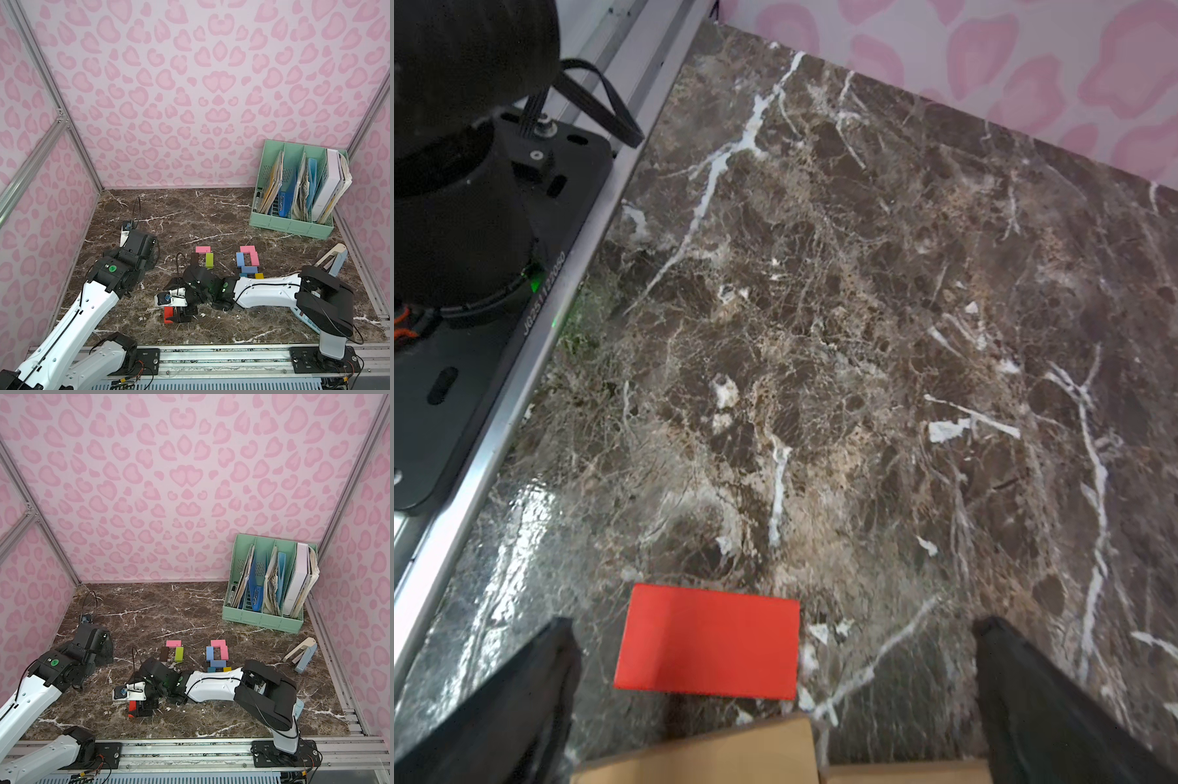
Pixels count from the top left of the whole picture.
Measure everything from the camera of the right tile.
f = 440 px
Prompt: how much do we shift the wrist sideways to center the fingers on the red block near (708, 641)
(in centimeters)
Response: left by 2.4

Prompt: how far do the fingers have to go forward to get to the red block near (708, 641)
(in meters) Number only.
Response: 0.037

